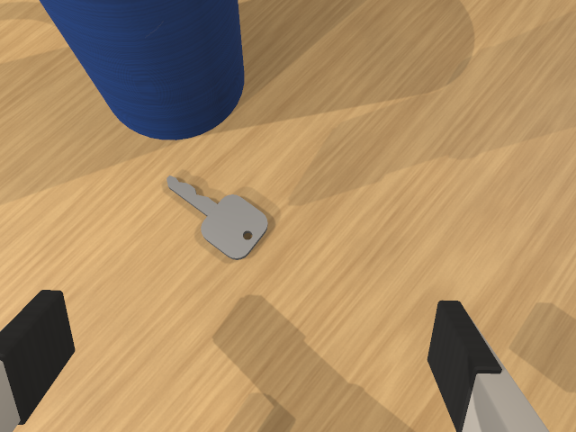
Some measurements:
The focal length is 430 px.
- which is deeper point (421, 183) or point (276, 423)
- Point (421, 183)
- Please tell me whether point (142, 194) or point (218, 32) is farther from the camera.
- Point (142, 194)
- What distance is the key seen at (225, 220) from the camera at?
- 180 mm
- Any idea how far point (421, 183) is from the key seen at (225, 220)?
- 89 mm
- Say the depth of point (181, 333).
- 170 mm
